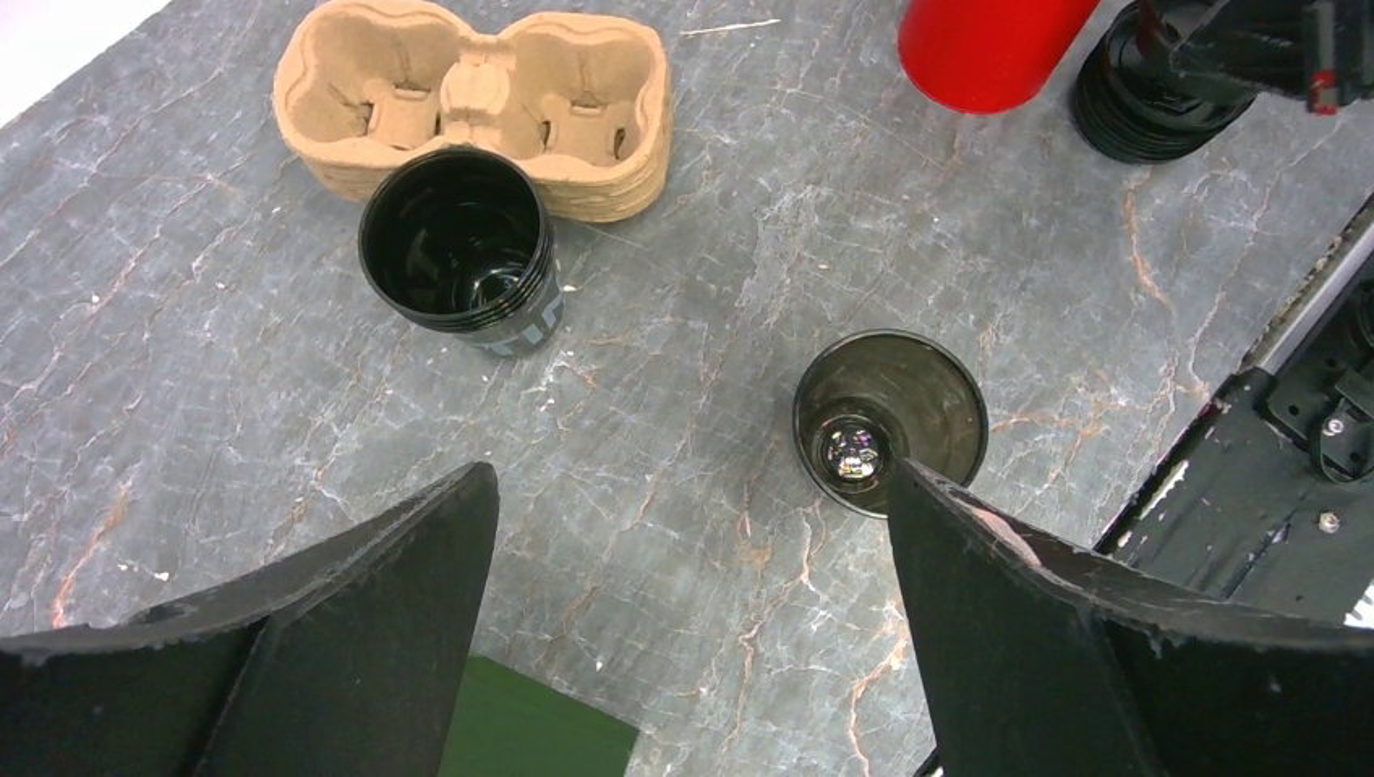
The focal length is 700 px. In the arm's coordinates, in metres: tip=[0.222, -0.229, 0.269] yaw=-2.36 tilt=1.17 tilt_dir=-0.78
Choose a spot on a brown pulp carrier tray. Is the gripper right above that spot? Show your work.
Brown pulp carrier tray: pixel (397, 84)
Spot straight below the gripper: (708, 553)
Error right in the picture ≈ -0.184 m
Error up in the picture ≈ 0.279 m
Picture right, in the arm's axes = (cos(yaw), sin(yaw)) = (cos(-2.36), sin(-2.36)) = (-0.710, -0.704)
Picture up, in the arm's axes = (-sin(yaw), cos(yaw)) = (0.704, -0.710)
Move = error right × picture right + error up × picture up = -0.184 × (-0.710, -0.704) + 0.279 × (0.704, -0.710) = (0.327, -0.069) m
New position = tip + move = (0.222, -0.229) + (0.327, -0.069) = (0.549, -0.298) m
Length of the move = √(0.327² + (-0.069)²) = 0.334 m
Lined up (within 0.02 m)? 0.334 ≥ 0.02, so no
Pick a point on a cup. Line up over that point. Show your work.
Cup: pixel (456, 233)
Spot straight below the gripper: (708, 553)
Error right in the picture ≈ -0.134 m
Error up in the picture ≈ 0.168 m
Picture right, in the arm's axes = (cos(yaw), sin(yaw)) = (cos(-2.36), sin(-2.36)) = (-0.710, -0.704)
Picture up, in the arm's axes = (-sin(yaw), cos(yaw)) = (0.704, -0.710)
Move = error right × picture right + error up × picture up = -0.134 × (-0.710, -0.704) + 0.168 × (0.704, -0.710) = (0.213, -0.025) m
New position = tip + move = (0.222, -0.229) + (0.213, -0.025) = (0.435, -0.254) m
Length of the move = √(0.213² + (-0.025)²) = 0.214 m
Lined up to begin with (within 0.02 m)? 0.214 ≥ 0.02, so no
